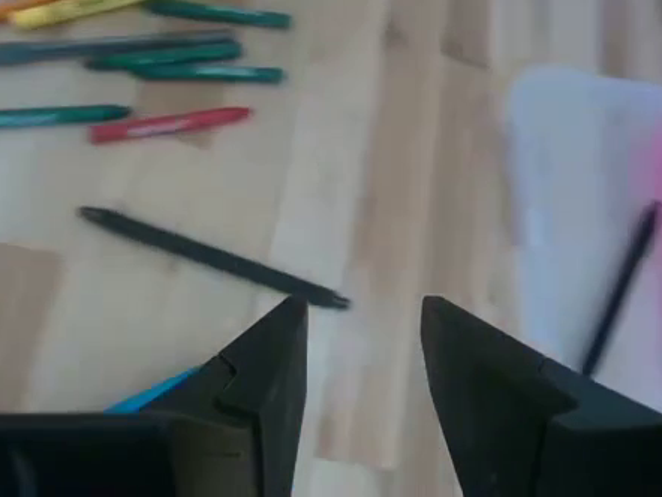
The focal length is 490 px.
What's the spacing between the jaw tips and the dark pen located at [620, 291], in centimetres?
That's about 27.6 centimetres.

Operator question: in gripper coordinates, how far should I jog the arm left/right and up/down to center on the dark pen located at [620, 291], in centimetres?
The gripper should go 18.4 centimetres right and 9.1 centimetres down.

